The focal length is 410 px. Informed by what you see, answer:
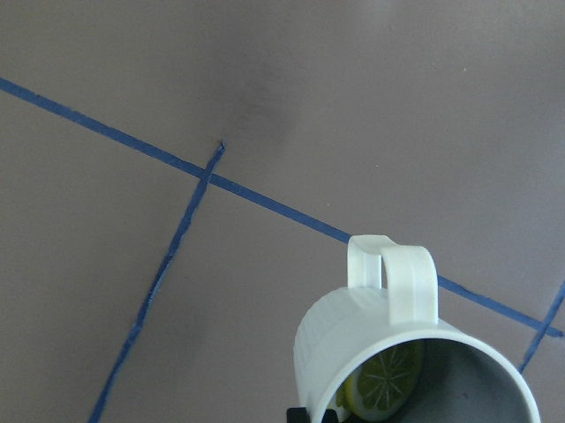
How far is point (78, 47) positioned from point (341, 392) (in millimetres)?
356

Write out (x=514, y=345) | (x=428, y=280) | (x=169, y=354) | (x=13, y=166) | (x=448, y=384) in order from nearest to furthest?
1. (x=428, y=280)
2. (x=448, y=384)
3. (x=13, y=166)
4. (x=169, y=354)
5. (x=514, y=345)

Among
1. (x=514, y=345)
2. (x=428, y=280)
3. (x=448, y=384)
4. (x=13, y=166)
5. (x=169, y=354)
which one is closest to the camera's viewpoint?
(x=428, y=280)

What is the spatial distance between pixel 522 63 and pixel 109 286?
0.460 metres

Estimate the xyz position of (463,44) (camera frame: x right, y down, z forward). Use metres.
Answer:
(0.175, -0.164, 0.397)

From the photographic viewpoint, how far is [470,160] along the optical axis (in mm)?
414

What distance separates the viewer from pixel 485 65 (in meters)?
0.402

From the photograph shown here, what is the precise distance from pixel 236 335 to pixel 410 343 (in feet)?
0.791

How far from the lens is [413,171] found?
410 mm

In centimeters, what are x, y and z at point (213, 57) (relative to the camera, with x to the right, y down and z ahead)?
(-6.4, -14.3, 37.6)

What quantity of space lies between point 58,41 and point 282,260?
0.932ft

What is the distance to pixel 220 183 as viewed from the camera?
39.2 centimetres

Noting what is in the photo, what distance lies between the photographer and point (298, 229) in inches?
15.98

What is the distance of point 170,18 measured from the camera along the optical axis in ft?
1.208

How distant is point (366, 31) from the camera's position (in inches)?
15.20

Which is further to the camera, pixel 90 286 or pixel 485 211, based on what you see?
pixel 485 211

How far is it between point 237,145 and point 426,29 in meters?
0.212

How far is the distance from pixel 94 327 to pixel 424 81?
400 mm

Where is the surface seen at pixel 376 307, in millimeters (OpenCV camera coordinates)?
(40, 40, 174)

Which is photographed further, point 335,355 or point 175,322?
point 175,322

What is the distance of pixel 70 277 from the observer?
1.281 feet

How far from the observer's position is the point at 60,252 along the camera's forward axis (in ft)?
1.269

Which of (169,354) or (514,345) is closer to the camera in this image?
(169,354)
